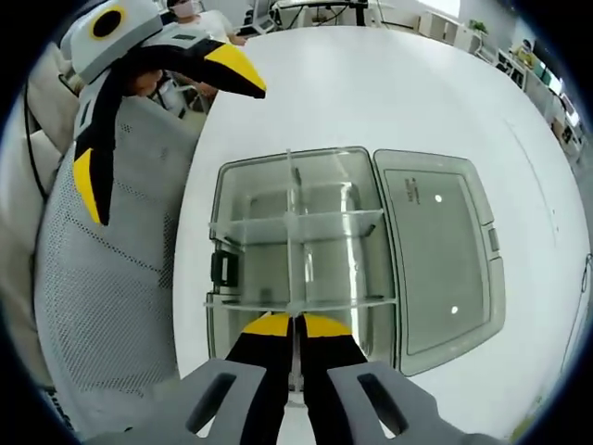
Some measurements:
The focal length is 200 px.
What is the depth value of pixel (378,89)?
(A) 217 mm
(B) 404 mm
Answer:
A
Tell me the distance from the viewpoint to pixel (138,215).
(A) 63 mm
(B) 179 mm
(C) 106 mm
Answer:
B
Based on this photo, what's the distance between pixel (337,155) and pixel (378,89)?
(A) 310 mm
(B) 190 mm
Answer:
B
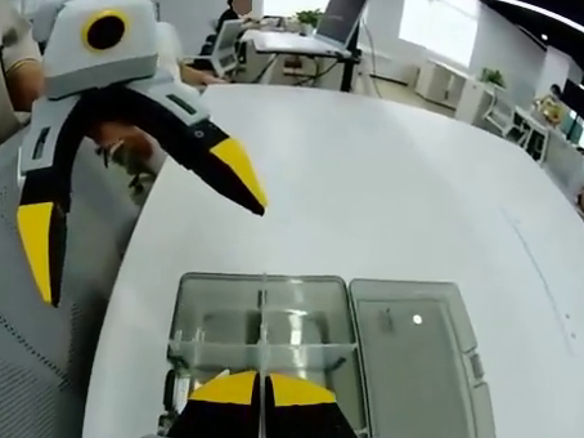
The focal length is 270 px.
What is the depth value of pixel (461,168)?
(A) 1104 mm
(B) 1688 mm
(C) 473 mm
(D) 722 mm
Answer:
C
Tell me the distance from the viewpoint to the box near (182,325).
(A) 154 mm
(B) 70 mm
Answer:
A
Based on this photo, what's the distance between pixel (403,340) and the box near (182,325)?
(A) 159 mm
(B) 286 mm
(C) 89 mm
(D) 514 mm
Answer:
A
